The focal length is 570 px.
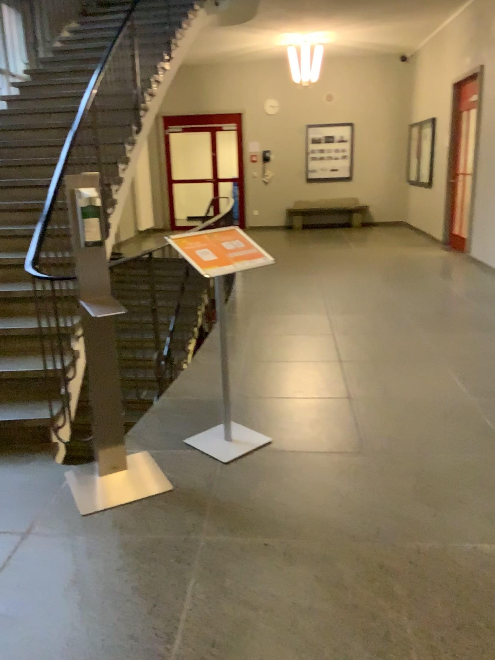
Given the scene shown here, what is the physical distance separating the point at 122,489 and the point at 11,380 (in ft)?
3.78

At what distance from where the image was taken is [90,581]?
6.45 feet

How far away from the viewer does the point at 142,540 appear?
7.12 feet

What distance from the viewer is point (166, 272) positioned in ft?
11.9

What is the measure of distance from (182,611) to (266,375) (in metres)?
2.11

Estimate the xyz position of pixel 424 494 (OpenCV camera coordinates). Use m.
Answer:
(0.74, 0.69, 2.43)

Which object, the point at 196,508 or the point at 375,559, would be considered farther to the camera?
the point at 196,508

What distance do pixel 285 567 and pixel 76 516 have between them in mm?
891

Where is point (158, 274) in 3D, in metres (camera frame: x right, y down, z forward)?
(-0.56, -0.34, 3.55)

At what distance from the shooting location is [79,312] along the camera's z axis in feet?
8.47

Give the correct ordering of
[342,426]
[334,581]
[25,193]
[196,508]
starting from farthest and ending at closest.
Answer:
[25,193] > [342,426] > [196,508] > [334,581]

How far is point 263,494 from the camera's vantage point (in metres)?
2.47

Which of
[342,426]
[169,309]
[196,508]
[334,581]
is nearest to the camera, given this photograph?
[334,581]

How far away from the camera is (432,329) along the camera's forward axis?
467 centimetres

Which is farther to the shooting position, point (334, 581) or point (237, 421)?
point (237, 421)

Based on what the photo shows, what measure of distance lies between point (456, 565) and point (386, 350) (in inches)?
92.5

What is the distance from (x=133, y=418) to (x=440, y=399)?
1771mm

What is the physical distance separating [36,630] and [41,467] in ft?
3.48

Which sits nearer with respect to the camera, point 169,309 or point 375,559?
point 375,559

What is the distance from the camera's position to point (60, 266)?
278cm

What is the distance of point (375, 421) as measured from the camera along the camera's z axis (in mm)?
3126

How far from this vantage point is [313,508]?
7.74ft

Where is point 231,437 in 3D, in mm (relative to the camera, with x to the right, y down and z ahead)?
(-83, 559, 2987)
